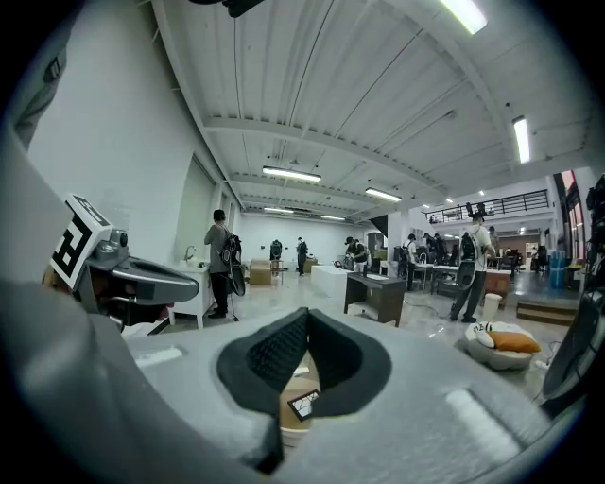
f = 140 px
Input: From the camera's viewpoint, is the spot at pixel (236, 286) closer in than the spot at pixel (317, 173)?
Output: Yes
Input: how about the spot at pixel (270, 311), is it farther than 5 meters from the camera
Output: No
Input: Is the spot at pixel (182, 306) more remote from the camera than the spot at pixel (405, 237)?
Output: No
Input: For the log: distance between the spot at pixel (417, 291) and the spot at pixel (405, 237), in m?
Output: 1.75 meters
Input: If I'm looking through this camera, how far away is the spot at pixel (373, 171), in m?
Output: 2.88 meters
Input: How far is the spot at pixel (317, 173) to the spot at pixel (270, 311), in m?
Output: 3.09 meters
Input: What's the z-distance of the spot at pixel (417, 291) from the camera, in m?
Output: 3.41 meters
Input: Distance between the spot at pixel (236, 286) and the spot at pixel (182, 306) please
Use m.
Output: 0.77 meters
